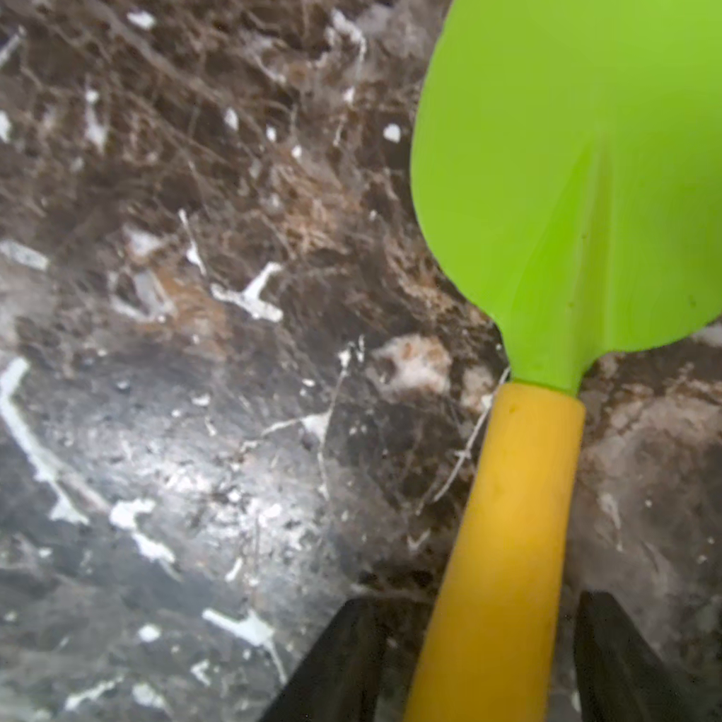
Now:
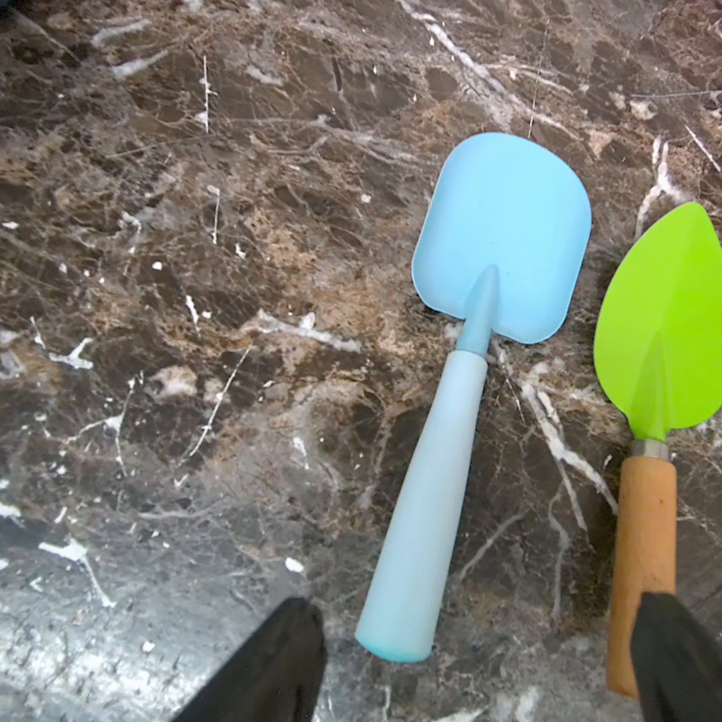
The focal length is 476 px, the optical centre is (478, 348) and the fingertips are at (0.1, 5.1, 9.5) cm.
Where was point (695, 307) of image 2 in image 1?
out of view
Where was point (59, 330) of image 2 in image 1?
[226, 242]
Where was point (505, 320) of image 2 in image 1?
out of view
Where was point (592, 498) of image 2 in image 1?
out of view
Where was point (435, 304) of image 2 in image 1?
out of view
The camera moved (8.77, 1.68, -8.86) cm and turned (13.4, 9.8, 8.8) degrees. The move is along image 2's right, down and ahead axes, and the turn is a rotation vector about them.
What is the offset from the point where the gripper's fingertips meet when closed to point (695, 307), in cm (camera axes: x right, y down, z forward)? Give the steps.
Same point in image 1: out of view, so can't triangulate
Depth by eye ≈ 23.0 cm
Right of the camera = (x − centre x) × depth / focal length = (695 − 478) × 23.0 / 476 = 10.5 cm
Down from the camera = (y − centre y) × depth / focal length = (307 − 348) × 23.0 / 476 = -2.0 cm
Offset = (right, down, depth) − fingertips = (10.5, -2.0, 23.0) − (0.1, 5.1, 9.5) = (10.4, -7.1, 13.5) cm
Is that point where the fingertips would close? no
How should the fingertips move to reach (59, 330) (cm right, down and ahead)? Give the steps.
Same point in image 1: (226, 242)
Lens distortion: small
With the camera's turn undone = (226, 242) rotated by (-13.4, -9.8, -8.8) degrees = (109, 399)
Disparity in y = 399 − 330 = 69 px
Pixels from centre = 399 − 348 = 51 px
Depth = (focal length × move down − pixels from centre × move ahead) / disparity = (476 × 1.68 − 51 × (-8.86)) / 69 = (799.68 − (-451.86)) / 69 = 1251.54 / 69 = 18.1 cm
Right of the camera = (x − centre x) × depth / focal length = (59 − 478) × 18.1 / 476 = -15.9 cm
Down from the camera = (y − centre y) × depth / focal length = (330 − 348) × 18.1 / 476 = -0.7 cm
Offset = (right, down, depth) − fingertips = (-15.9, -0.7, 18.1) − (0.1, 5.1, 9.5) = (-16.0, -5.8, 8.6) cm
Is that point where the fingertips would close? no
